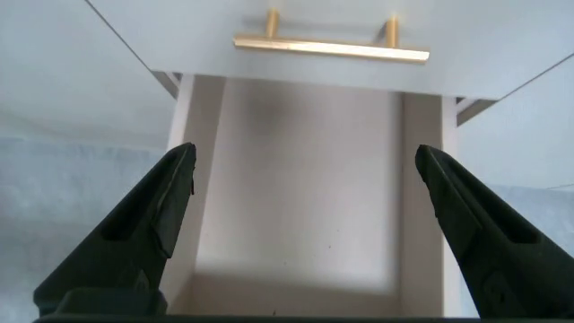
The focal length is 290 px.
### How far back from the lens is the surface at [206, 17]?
22.8 centimeters

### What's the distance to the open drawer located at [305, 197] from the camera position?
47.5 centimeters

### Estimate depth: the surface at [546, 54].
25.2 centimeters

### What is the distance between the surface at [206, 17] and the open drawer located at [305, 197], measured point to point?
31.5 centimeters

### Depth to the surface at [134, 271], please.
7.3 centimeters

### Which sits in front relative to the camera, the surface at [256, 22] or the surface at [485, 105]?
The surface at [256, 22]

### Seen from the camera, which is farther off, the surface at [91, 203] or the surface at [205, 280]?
The surface at [91, 203]

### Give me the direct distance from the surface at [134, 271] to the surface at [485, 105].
42.0 centimeters

